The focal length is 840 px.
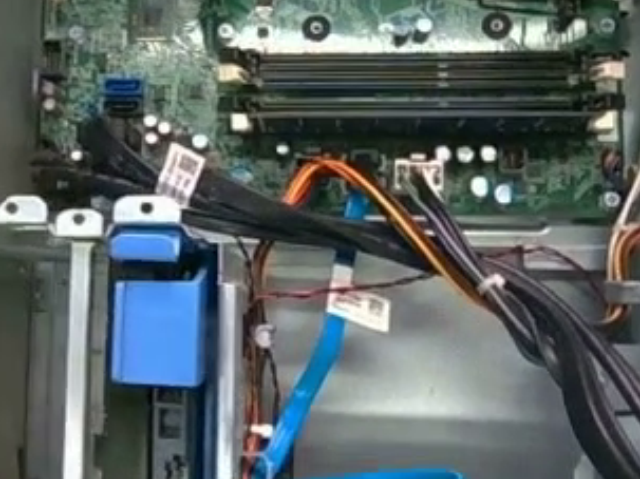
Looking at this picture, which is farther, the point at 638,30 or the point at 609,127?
the point at 638,30

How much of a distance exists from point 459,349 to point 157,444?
19.0 centimetres

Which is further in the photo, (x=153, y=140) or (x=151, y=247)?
(x=153, y=140)

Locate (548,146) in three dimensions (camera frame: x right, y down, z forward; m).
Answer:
(0.094, -0.039, 0.363)

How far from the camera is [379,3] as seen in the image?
1.207ft

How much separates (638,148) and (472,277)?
4.54 inches

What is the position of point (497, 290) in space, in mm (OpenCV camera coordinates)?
(60, 17, 300)

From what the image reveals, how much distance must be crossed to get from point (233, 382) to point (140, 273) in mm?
39

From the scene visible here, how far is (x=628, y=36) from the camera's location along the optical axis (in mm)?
377

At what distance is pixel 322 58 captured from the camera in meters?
0.357

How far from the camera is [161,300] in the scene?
215mm

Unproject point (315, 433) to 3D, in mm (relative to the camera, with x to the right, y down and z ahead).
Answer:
(-3, 85, 373)

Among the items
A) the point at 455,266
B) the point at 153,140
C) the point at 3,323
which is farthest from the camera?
the point at 153,140

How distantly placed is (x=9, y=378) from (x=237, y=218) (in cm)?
12.6

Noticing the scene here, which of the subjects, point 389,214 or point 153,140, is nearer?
point 389,214

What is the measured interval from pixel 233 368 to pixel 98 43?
201 millimetres

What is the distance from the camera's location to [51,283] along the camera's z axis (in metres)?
0.370

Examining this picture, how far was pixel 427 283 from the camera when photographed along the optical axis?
377 mm

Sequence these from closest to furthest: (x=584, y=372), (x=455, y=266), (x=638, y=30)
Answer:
(x=584, y=372), (x=455, y=266), (x=638, y=30)

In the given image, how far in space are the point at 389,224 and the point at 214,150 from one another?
0.091 meters

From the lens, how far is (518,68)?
357 millimetres

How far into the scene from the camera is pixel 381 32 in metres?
0.367

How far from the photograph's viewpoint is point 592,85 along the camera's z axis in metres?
0.355
